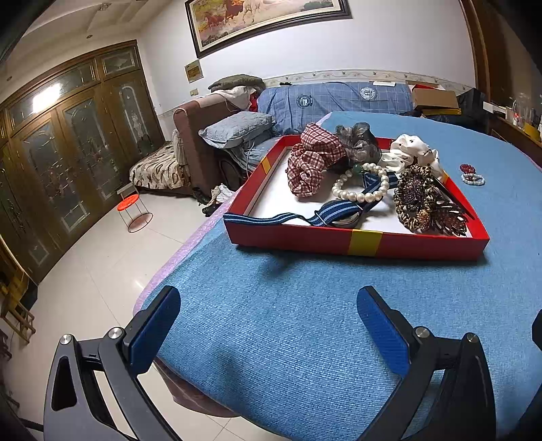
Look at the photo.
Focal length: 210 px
The white dotted scrunchie seen at <413, 153> lies at roughly 203 millimeters from the camera.
For the sofa seen at <332, 98> versus the red plaid scrunchie seen at <312, 159>, closer to the camera is the red plaid scrunchie.
The red tray seen at <339, 243> is at a depth of 167 millimeters.
Ranking the grey scrunchie seen at <359, 146> and the spot at <263, 298> by depth, the farther comes out as the grey scrunchie seen at <359, 146>.
